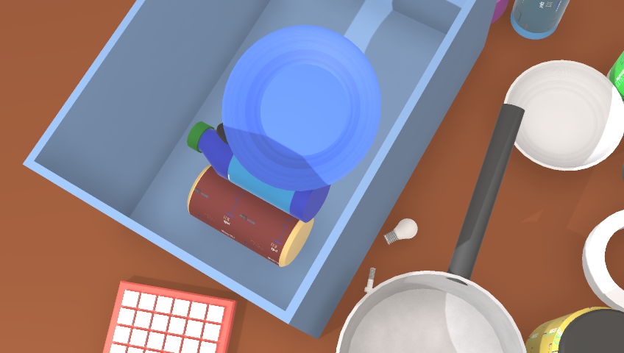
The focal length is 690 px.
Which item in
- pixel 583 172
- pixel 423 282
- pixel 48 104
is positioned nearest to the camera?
pixel 423 282

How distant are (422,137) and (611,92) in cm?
22.0

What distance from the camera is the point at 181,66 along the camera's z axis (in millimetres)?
717

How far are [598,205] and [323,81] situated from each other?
1.065 feet

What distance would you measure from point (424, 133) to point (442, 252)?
134 mm

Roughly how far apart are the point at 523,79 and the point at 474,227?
21.1cm

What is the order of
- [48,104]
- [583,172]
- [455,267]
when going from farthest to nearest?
[48,104], [583,172], [455,267]

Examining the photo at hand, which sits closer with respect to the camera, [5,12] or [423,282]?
[423,282]

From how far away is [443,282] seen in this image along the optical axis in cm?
66.4

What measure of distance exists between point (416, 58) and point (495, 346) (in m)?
0.329

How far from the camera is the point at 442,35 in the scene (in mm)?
798

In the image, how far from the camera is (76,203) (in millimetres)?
793

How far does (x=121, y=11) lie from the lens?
858mm

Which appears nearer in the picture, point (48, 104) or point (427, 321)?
point (427, 321)

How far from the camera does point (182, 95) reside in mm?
750

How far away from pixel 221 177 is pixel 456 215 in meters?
0.255

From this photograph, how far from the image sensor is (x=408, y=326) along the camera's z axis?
2.331ft

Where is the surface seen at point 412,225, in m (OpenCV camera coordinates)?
(0.106, 0.051, 0.723)

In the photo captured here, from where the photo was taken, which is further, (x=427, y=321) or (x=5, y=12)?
(x=5, y=12)

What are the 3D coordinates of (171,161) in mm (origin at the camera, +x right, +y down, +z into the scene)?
(-162, -17, 791)

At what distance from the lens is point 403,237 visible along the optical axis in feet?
2.382

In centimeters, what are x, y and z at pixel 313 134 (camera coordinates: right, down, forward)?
(0.1, -4.0, 65.7)

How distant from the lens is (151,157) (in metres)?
0.756
